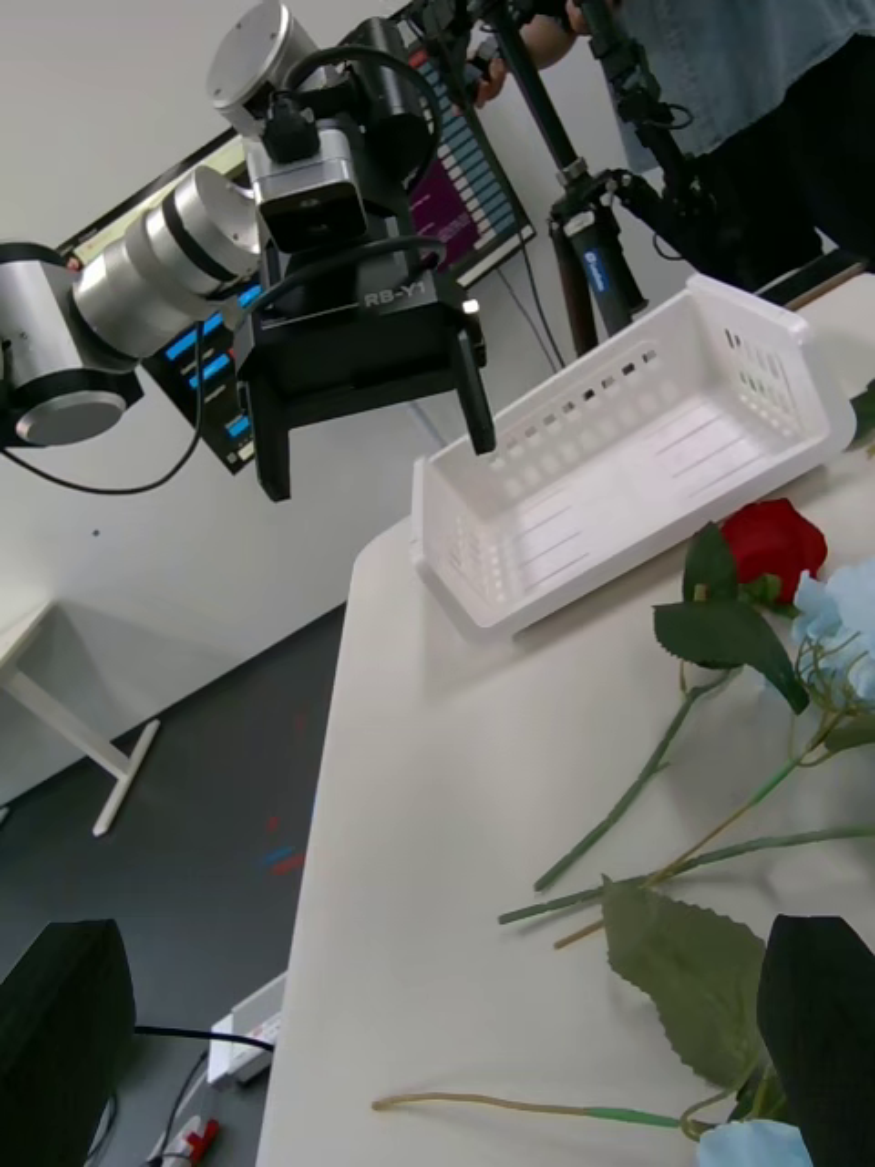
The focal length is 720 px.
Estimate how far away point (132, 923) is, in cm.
220.3
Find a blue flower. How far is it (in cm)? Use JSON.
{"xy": [837, 629], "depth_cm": 35.3}
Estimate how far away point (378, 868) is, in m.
0.552
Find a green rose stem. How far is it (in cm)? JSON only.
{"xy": [657, 759], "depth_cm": 46.6}
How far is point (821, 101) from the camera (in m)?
1.069
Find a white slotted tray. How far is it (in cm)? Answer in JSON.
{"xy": [711, 398], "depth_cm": 75.4}
